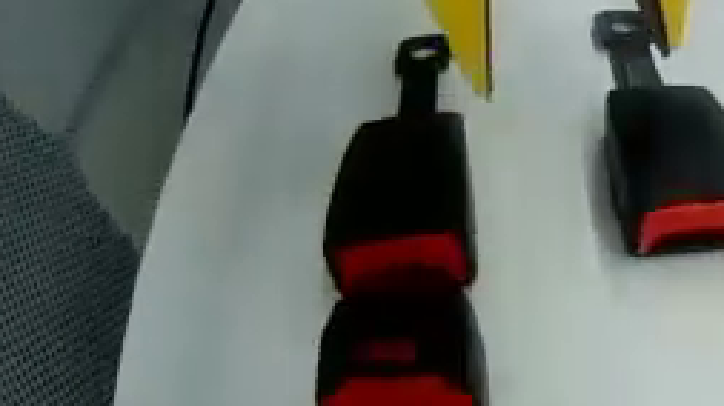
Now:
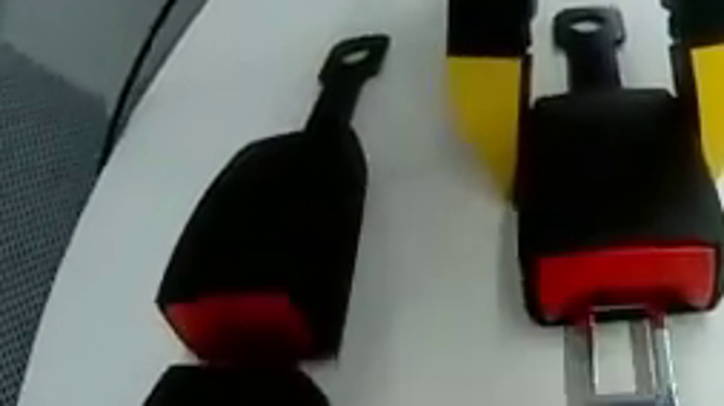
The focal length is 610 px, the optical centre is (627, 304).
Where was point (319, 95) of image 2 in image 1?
[401, 88]
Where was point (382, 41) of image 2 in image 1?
[441, 39]
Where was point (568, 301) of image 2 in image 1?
[657, 236]
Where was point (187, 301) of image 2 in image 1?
[356, 244]
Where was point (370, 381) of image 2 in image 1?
[503, 306]
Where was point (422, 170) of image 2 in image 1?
[506, 146]
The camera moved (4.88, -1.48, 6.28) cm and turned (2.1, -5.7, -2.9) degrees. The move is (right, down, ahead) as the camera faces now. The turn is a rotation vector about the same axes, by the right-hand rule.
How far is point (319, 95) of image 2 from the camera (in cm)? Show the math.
Same point in image 1: (401, 88)
Lens distortion: too large to triangulate
Depth ≈ 22.4 cm
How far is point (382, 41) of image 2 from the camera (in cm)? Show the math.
Same point in image 1: (441, 39)
Lens distortion: too large to triangulate
Depth ≈ 24.0 cm
